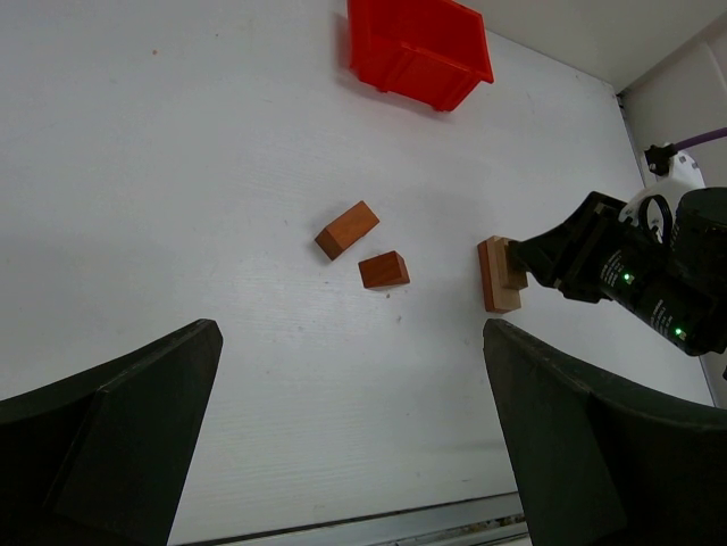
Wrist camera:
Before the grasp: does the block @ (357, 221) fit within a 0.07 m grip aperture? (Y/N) Y
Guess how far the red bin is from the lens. 0.514 m
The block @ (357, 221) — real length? 0.065 m
